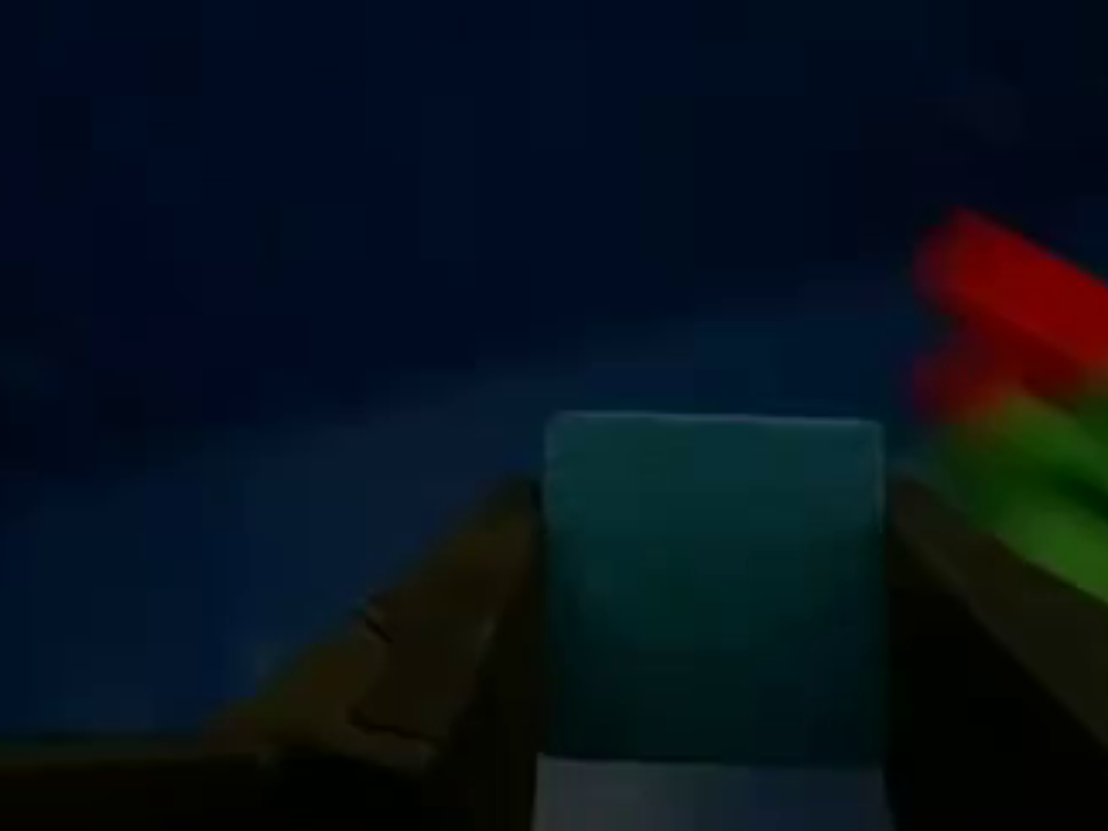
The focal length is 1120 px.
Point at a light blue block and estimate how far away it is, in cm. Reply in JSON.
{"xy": [716, 607], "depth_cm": 9.2}
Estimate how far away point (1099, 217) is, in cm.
35.0
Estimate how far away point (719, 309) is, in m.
0.350
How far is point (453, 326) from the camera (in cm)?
33.3
